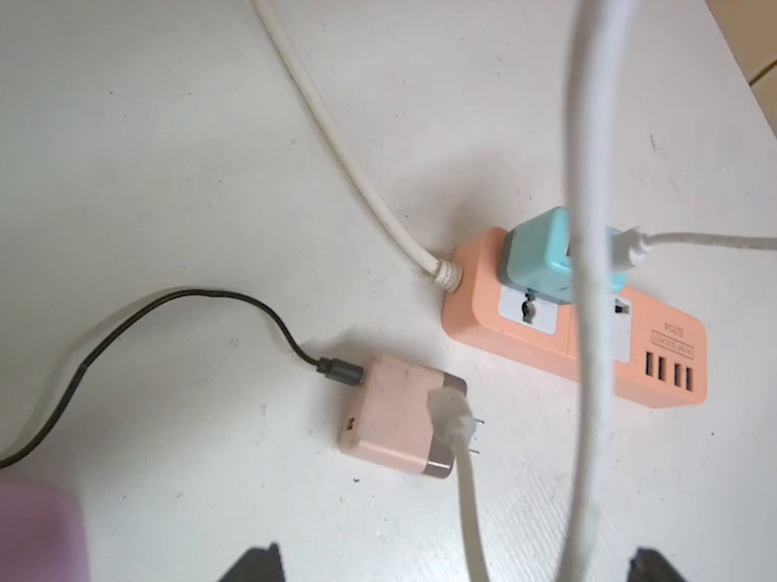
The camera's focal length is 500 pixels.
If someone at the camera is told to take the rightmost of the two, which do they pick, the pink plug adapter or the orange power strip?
The orange power strip.
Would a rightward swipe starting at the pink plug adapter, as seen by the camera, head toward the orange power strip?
Yes.
